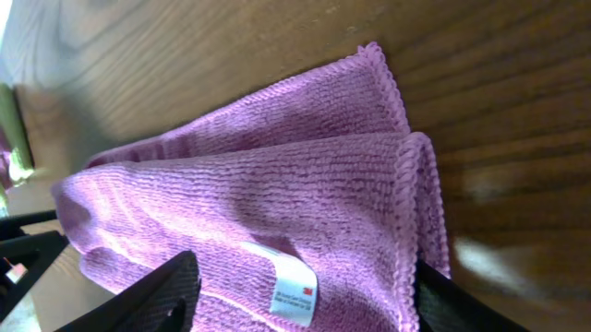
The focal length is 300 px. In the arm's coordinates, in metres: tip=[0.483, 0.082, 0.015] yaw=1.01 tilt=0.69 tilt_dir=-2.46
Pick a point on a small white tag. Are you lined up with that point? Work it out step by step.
Small white tag: pixel (296, 285)
Where the gripper would land if lowered vertically: (311, 260)
Error right in the image ≈ -0.008 m
Error up in the image ≈ -0.013 m
Image right, in the arm's axes = (cos(yaw), sin(yaw)) = (cos(1.01), sin(1.01)) = (0.532, 0.847)
Image up, in the arm's axes = (-sin(yaw), cos(yaw)) = (-0.847, 0.532)
Move = error right · image right + error up · image up = -0.008 · (0.532, 0.847) + (-0.013) · (-0.847, 0.532) = (0.007, -0.014) m
Goal = tip + move = (0.483, 0.082) + (0.007, -0.014) = (0.490, 0.068) m
Length of the move = √(0.007² + (-0.014)²) = 0.016 m
Lined up (within 0.02 m)? 0.016 < 0.02, so yes
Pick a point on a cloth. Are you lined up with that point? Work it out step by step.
Cloth: pixel (296, 173)
Where the gripper would land if lowered vertically: (311, 260)
Error right in the image ≈ -0.002 m
Error up in the image ≈ 0.032 m
Image right, in the arm's axes = (cos(yaw), sin(yaw)) = (cos(1.01), sin(1.01)) = (0.532, 0.847)
Image up, in the arm's axes = (-sin(yaw), cos(yaw)) = (-0.847, 0.532)
Move = error right · image right + error up · image up = -0.002 · (0.532, 0.847) + 0.032 · (-0.847, 0.532) = (-0.028, 0.015) m
Goal = tip + move = (0.483, 0.082) + (-0.028, 0.015) = (0.455, 0.097) m
Length of the move = √((-0.028)² + 0.015²) = 0.032 m
Lined up (within 0.02 m)? 0.032 ≥ 0.02, so no
